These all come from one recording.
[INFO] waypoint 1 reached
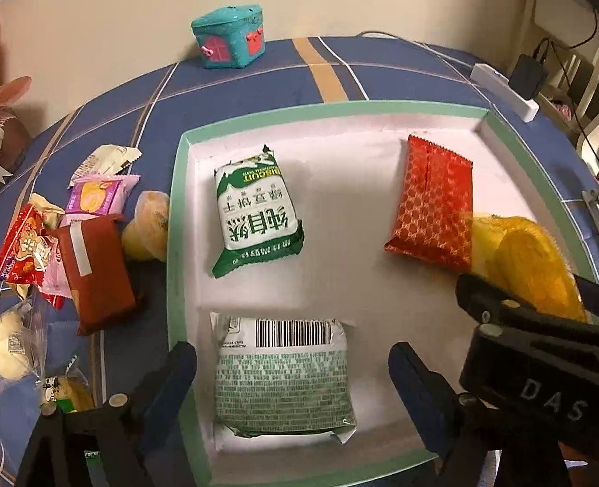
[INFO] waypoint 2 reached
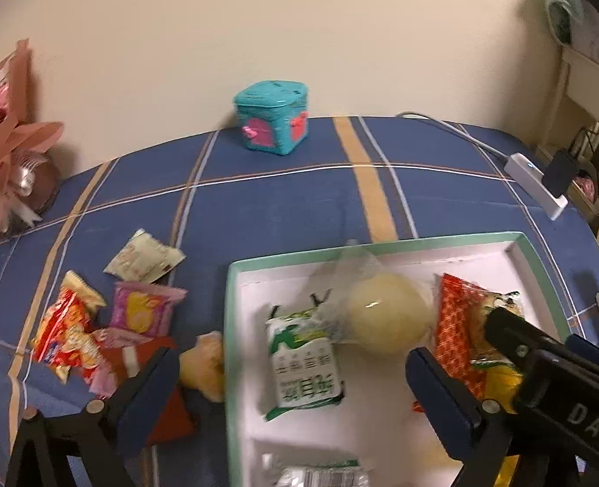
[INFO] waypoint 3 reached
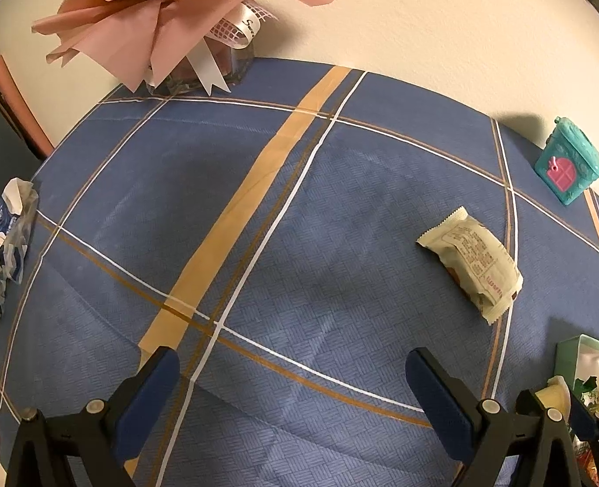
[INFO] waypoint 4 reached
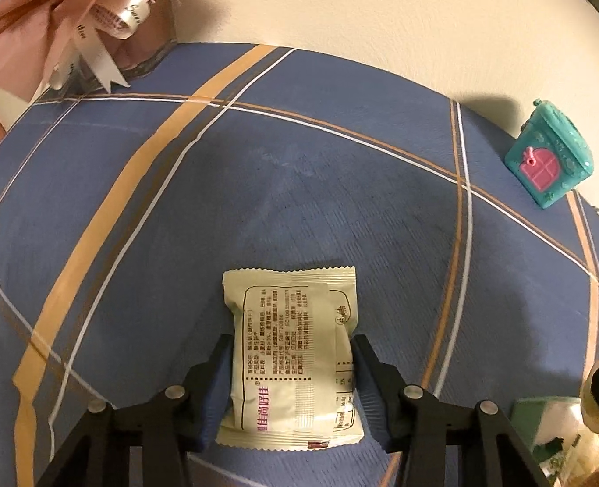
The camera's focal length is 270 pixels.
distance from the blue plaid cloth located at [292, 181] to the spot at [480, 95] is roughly 26.9 centimetres
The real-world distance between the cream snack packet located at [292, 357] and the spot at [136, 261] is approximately 10.6 centimetres.
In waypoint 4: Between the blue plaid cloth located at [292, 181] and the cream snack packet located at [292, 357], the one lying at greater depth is the blue plaid cloth.
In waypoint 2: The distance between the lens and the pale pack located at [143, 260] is 22.7 centimetres.
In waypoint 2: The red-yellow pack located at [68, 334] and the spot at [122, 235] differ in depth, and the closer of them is the red-yellow pack located at [68, 334].
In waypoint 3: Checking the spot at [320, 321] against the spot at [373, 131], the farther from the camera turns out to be the spot at [373, 131].
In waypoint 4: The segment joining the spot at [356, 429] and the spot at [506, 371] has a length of 11.2 centimetres.
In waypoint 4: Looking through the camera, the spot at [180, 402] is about 6.6 centimetres away.
